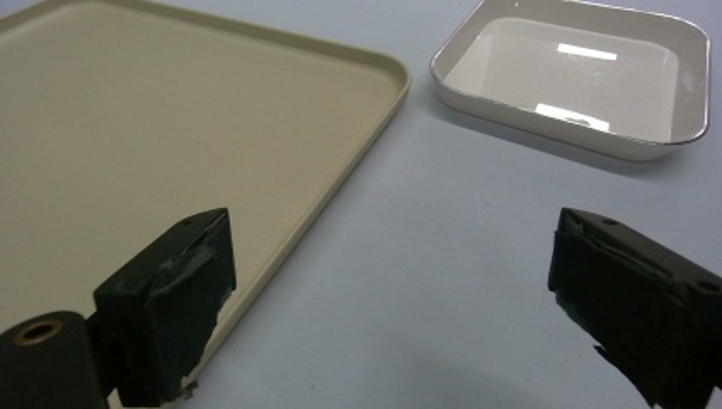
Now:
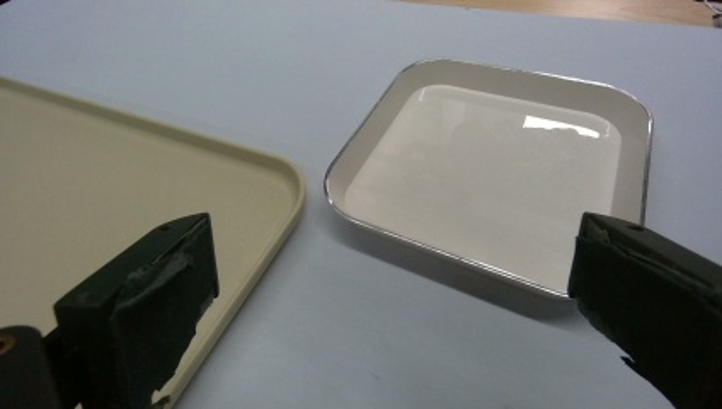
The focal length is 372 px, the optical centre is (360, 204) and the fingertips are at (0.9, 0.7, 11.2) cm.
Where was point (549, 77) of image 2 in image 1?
[613, 9]
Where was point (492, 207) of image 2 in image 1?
[573, 100]
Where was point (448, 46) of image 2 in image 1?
out of view
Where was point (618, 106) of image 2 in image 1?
[678, 34]
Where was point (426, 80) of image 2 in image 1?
[501, 12]
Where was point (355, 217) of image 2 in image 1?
[460, 90]
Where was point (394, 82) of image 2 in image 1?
[481, 5]
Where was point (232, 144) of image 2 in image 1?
[337, 44]
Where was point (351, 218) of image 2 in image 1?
[457, 91]
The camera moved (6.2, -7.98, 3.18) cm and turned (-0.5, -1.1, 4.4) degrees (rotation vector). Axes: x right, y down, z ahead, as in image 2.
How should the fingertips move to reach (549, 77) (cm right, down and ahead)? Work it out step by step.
In image 1: (613, 9)
Lens distortion: small
Corrected for the turn = (613, 9) rotated by (0.5, 1.1, -4.4) degrees = (609, -17)
Disparity in y = -17 − 77 = -94 px
Pixels from centre = -17 − 204 = -221 px
Depth = (focal length × move down − pixels from centre × move ahead) / disparity = (372 × (-7.98) − (-221) × 3.18) / (-94) = (-2968.56 − (-702.78)) / (-94) = -2265.78 / (-94) = 24.1 cm
Right of the camera ≈ 12.4 cm
Down from the camera ≈ -8.3 cm
Offset = (right, down, depth) − fingertips = (12.4, -8.3, 24.1) − (0.9, 0.7, 11.2) = (11.5, -9.0, 12.9) cm
Between the fingers? no
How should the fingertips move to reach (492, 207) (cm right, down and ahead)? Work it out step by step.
In image 1: (573, 100)
Lens distortion: small
Corrected for the turn = (573, 100) rotated by (0.5, 1.1, -4.4) degrees = (574, 79)
Disparity in y = 79 − 207 = -128 px
Pixels from centre = 79 − 204 = -125 px
Depth = (focal length × move down − pixels from centre × move ahead) / disparity = (372 × (-7.98) − (-125) × 3.18) / (-128) = (-2968.56 − (-397.5)) / (-128) = -2571.06 / (-128) = 20.1 cm
Right of the camera = (x − centre x) × depth / focal length = (492 − 360) × 20.1 / 372 = 7.1 cm
Down from the camera = (y − centre y) × depth / focal length = (207 − 204) × 20.1 / 372 = 0.2 cm
Offset = (right, down, depth) − fingertips = (7.1, 0.2, 20.1) − (0.9, 0.7, 11.2) = (6.2, -0.5, 8.9) cm
Between the fingers? no
